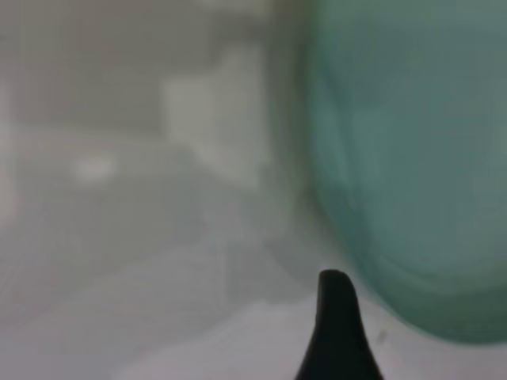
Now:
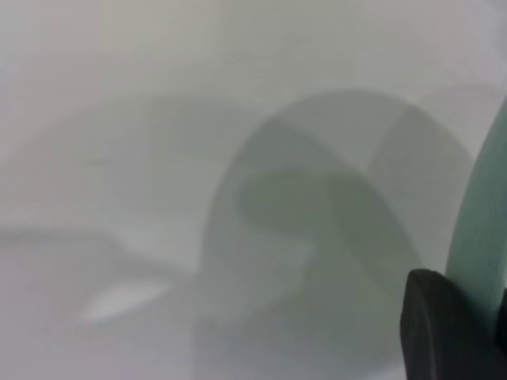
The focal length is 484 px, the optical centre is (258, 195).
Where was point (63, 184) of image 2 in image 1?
out of view
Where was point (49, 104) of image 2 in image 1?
out of view
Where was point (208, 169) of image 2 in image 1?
out of view
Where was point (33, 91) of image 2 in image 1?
out of view
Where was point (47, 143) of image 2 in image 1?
out of view
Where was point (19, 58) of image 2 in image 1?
out of view
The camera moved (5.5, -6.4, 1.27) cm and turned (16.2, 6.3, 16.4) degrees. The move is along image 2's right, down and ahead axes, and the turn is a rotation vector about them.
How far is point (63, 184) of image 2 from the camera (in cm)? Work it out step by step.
Same point in image 1: out of view, so can't triangulate
Depth ≈ 18.6 cm
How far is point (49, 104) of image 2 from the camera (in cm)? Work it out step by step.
Same point in image 1: out of view, so can't triangulate
Depth ≈ 18.7 cm
